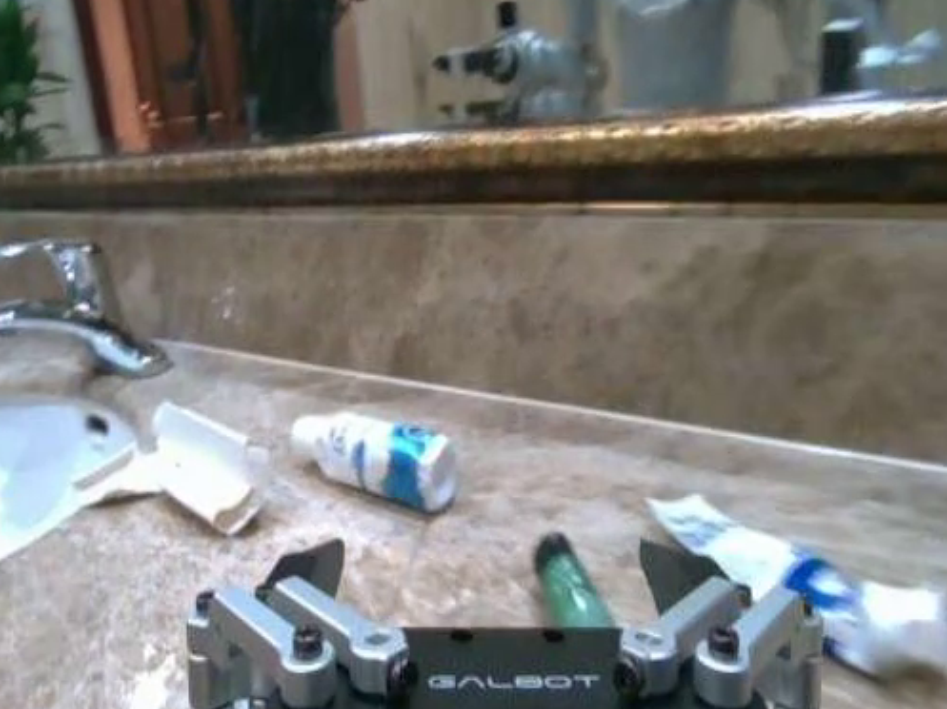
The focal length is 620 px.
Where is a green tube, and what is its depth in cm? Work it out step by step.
Position in the image: (572, 597)
Endpoints: (545, 600), (588, 576)
Size in the image = sqrt((588 - 545)^2 + (600 - 576)^2) = 49 px
Actual size ≈ 2.5 cm
Distance = focal length * actual size / size in the image = 620 * 2.5 / 49 = 31.6 cm
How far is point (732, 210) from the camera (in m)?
0.43
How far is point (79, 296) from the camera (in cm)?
69.5
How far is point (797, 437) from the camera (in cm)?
43.6
